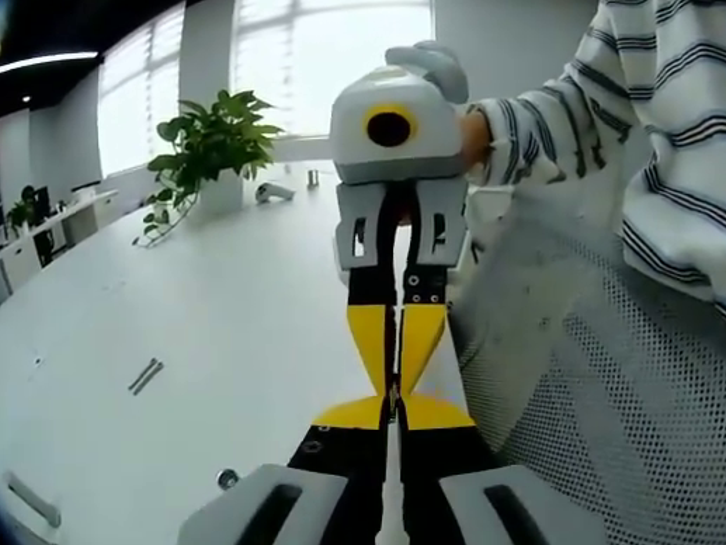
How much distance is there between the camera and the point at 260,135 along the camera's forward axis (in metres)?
0.771

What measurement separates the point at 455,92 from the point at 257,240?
1.655ft

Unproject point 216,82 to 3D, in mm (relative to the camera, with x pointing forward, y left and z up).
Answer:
(2021, 1346, 1672)

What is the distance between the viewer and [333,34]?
1.847 meters

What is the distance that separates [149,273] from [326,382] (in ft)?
1.453

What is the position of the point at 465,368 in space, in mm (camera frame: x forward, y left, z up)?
(280, -103, -99)

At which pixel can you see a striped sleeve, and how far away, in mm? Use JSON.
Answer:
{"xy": [558, 125], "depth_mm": 219}

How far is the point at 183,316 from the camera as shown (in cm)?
34.4

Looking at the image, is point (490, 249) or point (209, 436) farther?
point (490, 249)

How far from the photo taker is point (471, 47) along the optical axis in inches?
67.53

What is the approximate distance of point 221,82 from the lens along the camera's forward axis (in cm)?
201.9

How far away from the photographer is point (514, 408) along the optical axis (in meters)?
0.211

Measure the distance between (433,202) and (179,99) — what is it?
311.2 cm

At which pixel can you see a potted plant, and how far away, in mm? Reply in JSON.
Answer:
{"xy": [215, 143], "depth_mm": 656}

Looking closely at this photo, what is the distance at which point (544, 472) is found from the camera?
0.149 m

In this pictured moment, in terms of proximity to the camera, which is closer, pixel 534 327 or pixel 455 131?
pixel 455 131

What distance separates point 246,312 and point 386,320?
26.6 cm

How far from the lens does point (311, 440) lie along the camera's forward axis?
7.6 cm

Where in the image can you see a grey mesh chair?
(622,402)

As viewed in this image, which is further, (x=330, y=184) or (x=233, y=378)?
(x=330, y=184)
